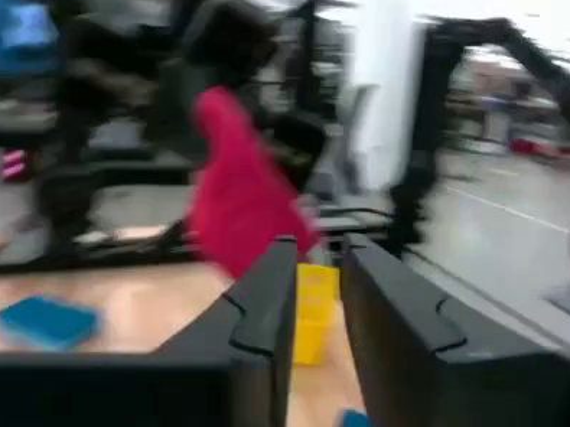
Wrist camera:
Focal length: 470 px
In the left-right direction, how far is the pink cloth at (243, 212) from the fingers (cm)? Round it. Just the number. Count right as positive. Answer: -3
How far is it, along the gripper's heading, from the fingertips to the pink cloth (cm)? Round it. Just the number. Answer: 11
